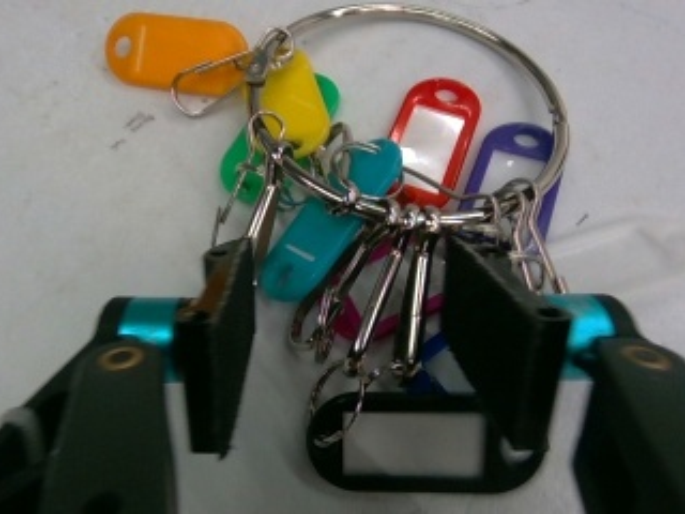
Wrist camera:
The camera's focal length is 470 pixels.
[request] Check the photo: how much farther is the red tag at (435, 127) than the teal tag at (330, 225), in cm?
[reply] 2.7 centimeters.
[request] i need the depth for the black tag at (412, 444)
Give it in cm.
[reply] 9.5 centimeters.
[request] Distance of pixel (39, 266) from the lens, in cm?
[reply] 11.6 centimeters.
